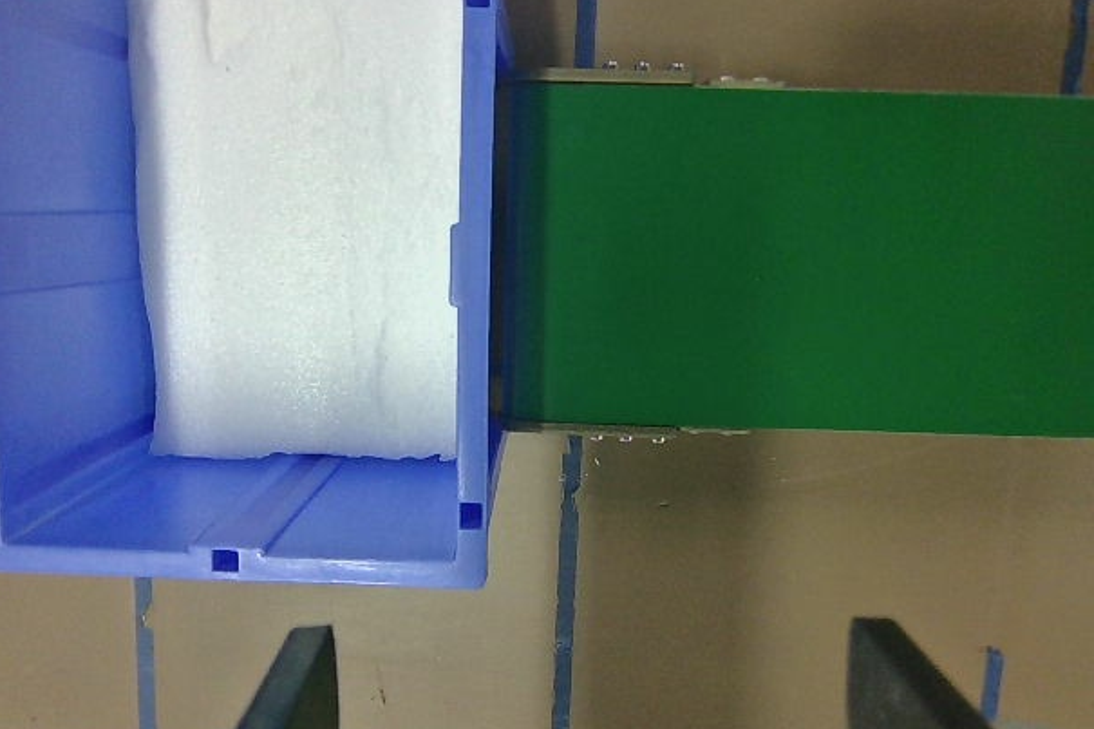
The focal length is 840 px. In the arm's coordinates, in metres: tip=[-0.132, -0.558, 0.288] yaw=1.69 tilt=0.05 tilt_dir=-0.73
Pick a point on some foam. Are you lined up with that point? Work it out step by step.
Foam: at (295, 49)
Going straight down, the gripper lands at: (567, 404)
Gap right in the image: about -0.127 m
Gap up in the image: about 0.161 m
Image right, in the arm's axes = (cos(yaw), sin(yaw)) = (cos(1.69), sin(1.69)) = (-0.119, 0.993)
Image up, in the arm's axes = (-sin(yaw), cos(yaw)) = (-0.993, -0.119)
Move = gap right * image right + gap up * image up = -0.127 * (-0.119, 0.993) + 0.161 * (-0.993, -0.119) = (-0.145, -0.145) m
Target = tip + move = (-0.132, -0.558) + (-0.145, -0.145) = (-0.277, -0.703) m
Distance to move = sqrt((-0.145)^2 + (-0.145)^2) = 0.205 m
Lined up (within 0.02 m)? 0.205 >= 0.02, so no
